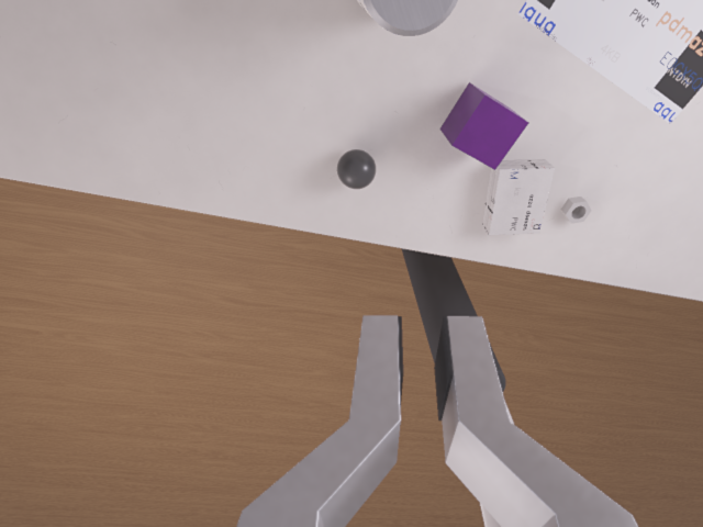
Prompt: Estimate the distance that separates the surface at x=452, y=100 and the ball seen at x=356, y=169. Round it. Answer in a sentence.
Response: The vector from the surface at x=452, y=100 to the ball seen at x=356, y=169 has a length of 12 cm.

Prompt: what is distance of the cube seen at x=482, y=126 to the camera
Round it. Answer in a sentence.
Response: The distance from the camera to the cube seen at x=482, y=126 is 41 cm.

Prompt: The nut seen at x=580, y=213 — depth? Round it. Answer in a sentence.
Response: The nut seen at x=580, y=213 is at a depth of 51 cm.

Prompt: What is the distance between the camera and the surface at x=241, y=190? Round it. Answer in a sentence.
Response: The range from the camera to the surface at x=241, y=190 is 49 cm.

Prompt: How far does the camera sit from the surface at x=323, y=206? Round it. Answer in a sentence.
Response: The camera sees the surface at x=323, y=206 at a depth of 50 cm.

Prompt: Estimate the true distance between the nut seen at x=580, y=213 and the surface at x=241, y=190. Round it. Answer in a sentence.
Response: The nut seen at x=580, y=213 and the surface at x=241, y=190 are 37 cm apart.

